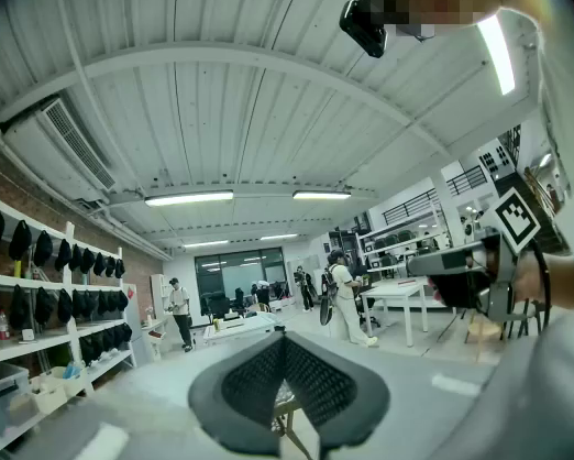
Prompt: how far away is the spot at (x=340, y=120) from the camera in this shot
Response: Estimated at 1.79 meters.

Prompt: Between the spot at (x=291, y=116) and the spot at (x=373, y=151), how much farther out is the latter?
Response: By about 0.76 meters.

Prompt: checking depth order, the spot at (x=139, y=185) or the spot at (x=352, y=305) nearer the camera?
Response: The spot at (x=139, y=185) is in front.

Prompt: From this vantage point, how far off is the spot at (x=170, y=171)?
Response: That's 1.92 meters.

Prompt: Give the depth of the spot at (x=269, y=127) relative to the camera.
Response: 1.74 meters from the camera.

